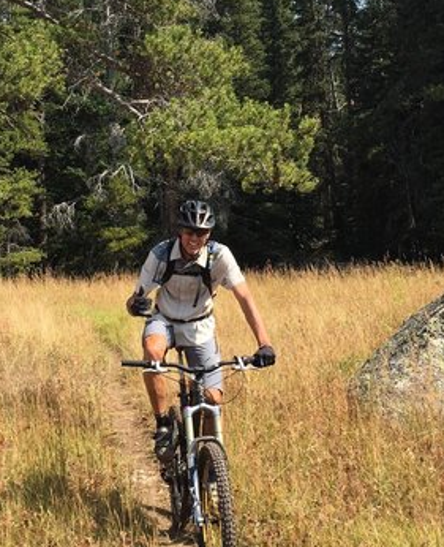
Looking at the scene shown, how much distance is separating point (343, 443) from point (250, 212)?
88.2ft

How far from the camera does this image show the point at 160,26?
716 centimetres

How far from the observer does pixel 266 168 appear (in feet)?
22.3

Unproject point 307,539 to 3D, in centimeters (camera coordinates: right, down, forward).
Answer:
(49, 153, 433)

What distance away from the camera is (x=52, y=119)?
1166 inches

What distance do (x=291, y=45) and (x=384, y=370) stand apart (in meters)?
30.0

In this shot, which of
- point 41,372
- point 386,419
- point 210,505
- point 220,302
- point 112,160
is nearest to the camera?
point 210,505

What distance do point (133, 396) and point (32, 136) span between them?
12.9 feet

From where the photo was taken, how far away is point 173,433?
4744 mm

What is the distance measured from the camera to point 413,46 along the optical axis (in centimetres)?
2678

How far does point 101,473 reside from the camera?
5.59 m

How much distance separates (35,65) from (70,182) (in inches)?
947

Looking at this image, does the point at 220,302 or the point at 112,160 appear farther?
the point at 112,160

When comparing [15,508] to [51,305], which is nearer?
[15,508]

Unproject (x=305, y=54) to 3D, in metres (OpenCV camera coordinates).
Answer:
(4.02, -10.50, 34.28)

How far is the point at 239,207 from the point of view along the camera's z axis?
1269 inches

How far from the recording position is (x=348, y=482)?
16.4 ft

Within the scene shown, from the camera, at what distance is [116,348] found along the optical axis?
11.3 meters

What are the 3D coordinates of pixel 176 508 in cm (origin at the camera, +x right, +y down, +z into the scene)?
(-30, 153, 488)

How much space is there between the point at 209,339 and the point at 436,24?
24040 mm

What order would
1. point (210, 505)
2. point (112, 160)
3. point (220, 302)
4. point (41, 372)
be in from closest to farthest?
point (210, 505) → point (41, 372) → point (220, 302) → point (112, 160)

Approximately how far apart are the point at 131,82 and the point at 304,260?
25.1m

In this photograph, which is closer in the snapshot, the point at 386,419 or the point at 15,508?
the point at 15,508
